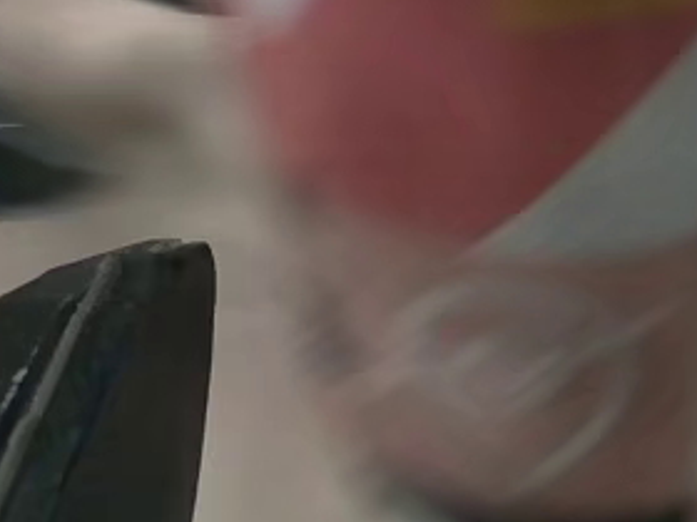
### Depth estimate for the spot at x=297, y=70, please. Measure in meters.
0.084 meters

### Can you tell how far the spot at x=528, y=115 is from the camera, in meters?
0.078 meters

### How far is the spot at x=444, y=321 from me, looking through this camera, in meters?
0.096 meters

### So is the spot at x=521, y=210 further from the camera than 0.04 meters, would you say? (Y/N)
Y

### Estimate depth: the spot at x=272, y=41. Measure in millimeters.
84 millimeters

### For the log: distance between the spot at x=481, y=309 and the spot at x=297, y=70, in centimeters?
2.9 centimeters

